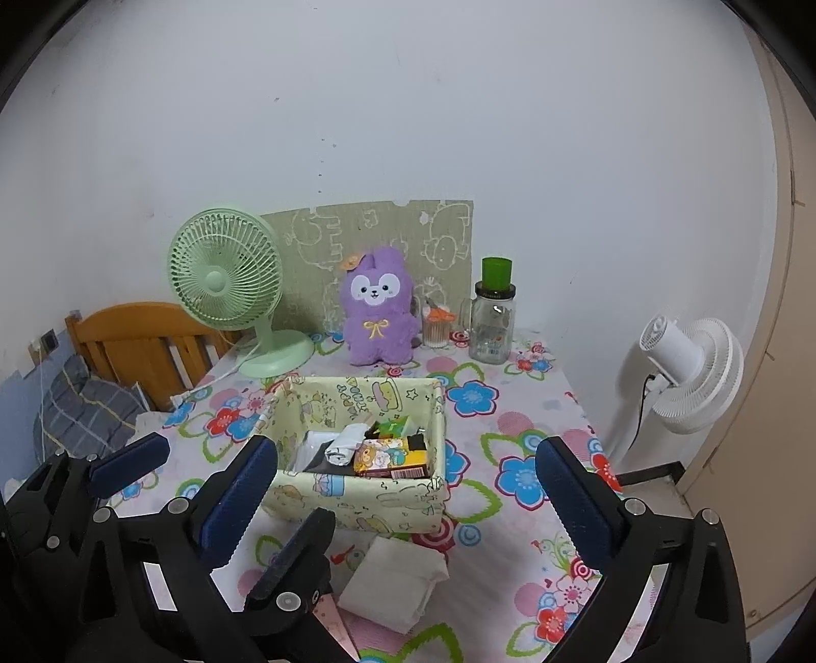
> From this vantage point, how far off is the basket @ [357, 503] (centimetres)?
Approximately 25.6 centimetres.
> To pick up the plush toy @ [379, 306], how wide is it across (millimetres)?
Approximately 130 millimetres.
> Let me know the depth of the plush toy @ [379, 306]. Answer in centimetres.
Approximately 55.7 centimetres.
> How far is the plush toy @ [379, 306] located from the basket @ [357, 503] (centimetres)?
Approximately 36.9 centimetres.
